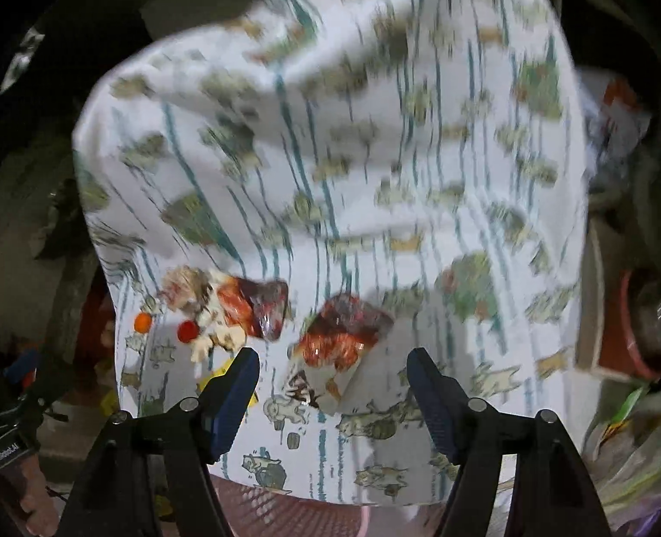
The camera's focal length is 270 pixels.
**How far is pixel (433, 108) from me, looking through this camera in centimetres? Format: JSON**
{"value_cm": 20.7}

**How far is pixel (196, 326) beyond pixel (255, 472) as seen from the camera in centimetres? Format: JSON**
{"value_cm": 9.0}

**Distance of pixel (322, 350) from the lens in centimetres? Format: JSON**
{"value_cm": 23.6}

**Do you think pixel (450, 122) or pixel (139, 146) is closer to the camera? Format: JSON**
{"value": "pixel (139, 146)"}

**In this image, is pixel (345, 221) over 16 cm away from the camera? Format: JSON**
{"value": true}

